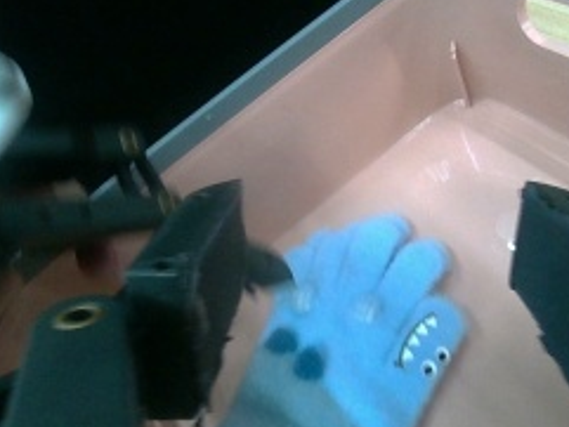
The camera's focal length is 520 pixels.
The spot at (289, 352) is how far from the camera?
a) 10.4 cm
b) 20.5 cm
b) 20.5 cm
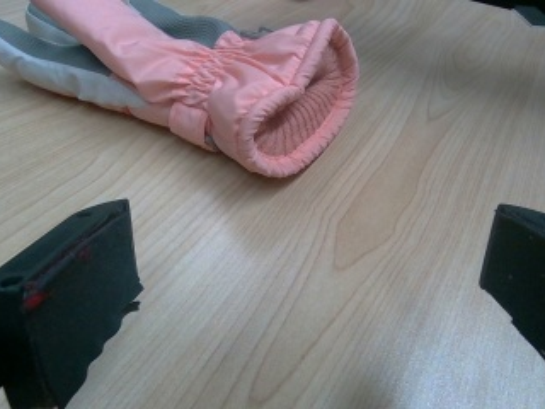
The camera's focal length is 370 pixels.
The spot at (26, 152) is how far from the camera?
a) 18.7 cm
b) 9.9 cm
a) 18.7 cm
